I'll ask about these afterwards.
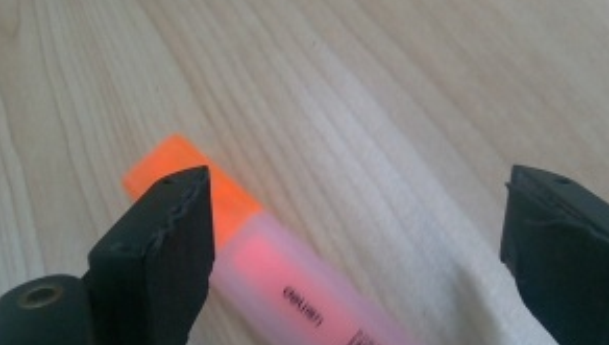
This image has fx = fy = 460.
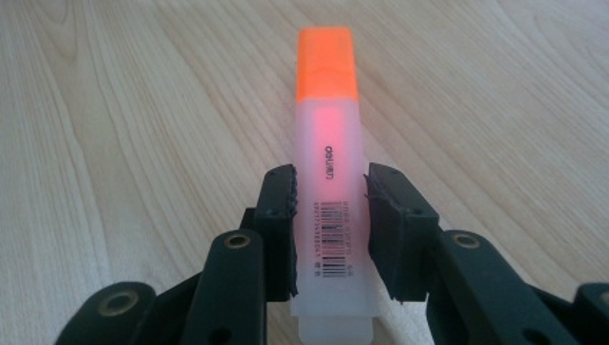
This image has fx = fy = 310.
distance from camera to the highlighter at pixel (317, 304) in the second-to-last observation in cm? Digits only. 11.3
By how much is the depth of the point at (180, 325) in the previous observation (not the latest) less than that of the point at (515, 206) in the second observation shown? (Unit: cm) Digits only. 4.7
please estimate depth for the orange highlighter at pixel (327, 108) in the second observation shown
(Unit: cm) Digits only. 9.6
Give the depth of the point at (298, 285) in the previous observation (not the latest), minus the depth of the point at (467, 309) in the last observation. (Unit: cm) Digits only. 6.3
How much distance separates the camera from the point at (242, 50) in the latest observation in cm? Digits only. 17.4
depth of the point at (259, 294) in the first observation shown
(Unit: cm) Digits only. 11.6
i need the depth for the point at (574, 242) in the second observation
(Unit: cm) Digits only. 11.6
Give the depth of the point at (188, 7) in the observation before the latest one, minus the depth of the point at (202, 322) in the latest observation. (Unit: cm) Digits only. 14.3
